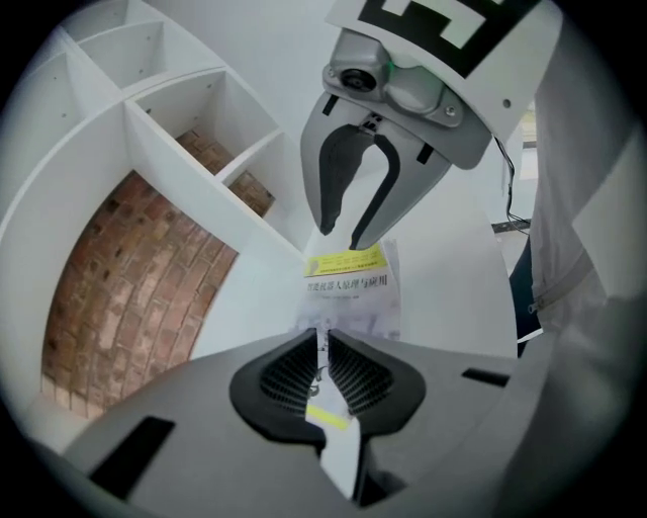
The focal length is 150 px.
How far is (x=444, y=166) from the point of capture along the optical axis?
6.1 centimetres

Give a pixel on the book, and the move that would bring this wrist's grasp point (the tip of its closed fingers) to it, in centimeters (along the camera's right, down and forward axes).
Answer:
[353, 288], offset (3.6, -0.7, 10.8)

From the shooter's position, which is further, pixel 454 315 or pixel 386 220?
pixel 454 315

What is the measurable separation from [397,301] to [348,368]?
120 millimetres

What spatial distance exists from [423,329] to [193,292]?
23.25 inches

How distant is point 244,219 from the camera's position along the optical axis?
0.281 meters

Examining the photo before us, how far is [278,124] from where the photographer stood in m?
0.325

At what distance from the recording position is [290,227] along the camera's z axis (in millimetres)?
495

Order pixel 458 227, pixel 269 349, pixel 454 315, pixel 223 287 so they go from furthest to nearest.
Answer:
pixel 223 287
pixel 458 227
pixel 454 315
pixel 269 349

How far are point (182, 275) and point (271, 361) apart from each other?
52.0 centimetres

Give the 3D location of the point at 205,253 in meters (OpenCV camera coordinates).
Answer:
(-0.400, -0.012, 0.447)

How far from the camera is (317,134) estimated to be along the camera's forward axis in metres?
0.086

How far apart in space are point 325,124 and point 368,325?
202 millimetres

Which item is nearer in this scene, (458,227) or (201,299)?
(458,227)

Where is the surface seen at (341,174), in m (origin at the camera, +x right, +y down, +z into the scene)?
(0.015, -0.068, 0.117)

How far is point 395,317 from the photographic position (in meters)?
0.164

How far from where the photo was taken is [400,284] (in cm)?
18.4

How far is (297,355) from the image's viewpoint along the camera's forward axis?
91mm
